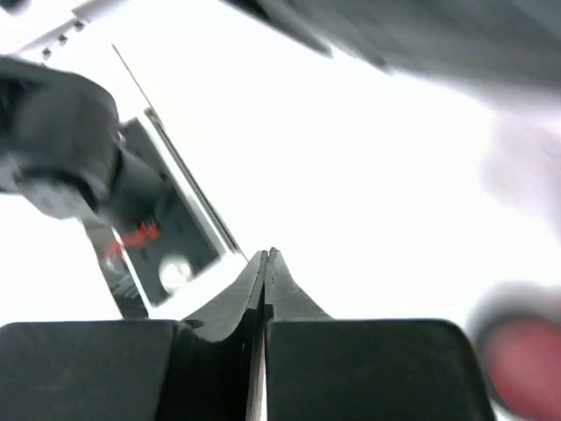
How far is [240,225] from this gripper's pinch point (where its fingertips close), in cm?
14.3

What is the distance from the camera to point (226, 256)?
282 mm

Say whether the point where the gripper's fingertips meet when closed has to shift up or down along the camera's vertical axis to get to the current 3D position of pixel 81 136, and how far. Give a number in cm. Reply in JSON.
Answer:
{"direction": "up", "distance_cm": 6.7}

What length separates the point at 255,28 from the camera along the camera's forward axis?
1.183 feet

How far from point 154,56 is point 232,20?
101 millimetres

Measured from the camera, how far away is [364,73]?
0.980 ft

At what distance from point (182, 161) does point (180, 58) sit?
5.27 inches

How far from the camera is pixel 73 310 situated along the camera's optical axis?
317 mm

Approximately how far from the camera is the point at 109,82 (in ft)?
1.331

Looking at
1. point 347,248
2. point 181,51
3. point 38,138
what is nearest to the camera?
point 38,138

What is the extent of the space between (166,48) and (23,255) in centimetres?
27.5

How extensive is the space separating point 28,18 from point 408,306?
575mm

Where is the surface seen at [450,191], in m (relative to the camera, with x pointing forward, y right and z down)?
(0.243, 0.119, -0.015)

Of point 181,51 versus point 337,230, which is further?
point 181,51

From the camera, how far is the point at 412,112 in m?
0.272

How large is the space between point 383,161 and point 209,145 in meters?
0.162

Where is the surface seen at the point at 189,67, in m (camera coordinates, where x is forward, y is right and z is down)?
(0.373, -0.100, -0.157)

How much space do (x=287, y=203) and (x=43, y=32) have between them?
1.501 feet

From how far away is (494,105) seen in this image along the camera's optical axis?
0.827 feet

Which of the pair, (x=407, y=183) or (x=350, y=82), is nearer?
(x=407, y=183)

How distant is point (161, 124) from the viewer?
358 mm

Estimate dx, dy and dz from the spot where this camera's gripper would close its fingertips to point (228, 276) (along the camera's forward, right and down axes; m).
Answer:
(0.126, -0.038, 0.031)

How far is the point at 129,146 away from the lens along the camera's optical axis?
35.8cm

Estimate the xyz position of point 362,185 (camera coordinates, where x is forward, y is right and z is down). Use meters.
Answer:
(0.266, 0.061, -0.021)

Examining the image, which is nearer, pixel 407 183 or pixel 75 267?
pixel 407 183

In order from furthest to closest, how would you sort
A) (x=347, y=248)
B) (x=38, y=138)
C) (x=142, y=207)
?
(x=142, y=207) → (x=347, y=248) → (x=38, y=138)

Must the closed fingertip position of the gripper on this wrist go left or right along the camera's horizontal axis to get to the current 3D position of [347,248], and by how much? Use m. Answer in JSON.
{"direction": "right", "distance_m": 0.053}
